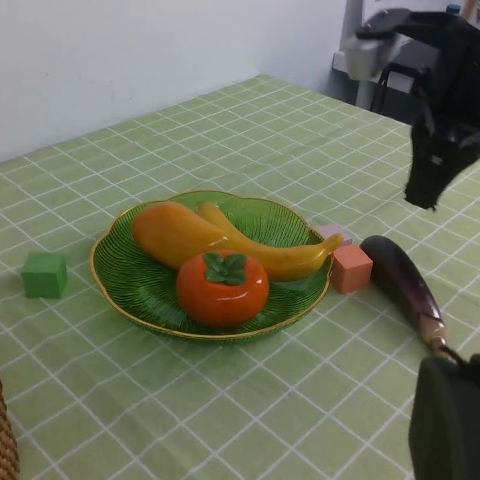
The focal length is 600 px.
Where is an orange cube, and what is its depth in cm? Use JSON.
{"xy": [352, 262], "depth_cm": 59.5}
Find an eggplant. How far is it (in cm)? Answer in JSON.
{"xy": [397, 277], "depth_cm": 58.8}
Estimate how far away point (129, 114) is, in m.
0.904
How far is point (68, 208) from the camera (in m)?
0.713
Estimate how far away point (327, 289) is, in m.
0.615
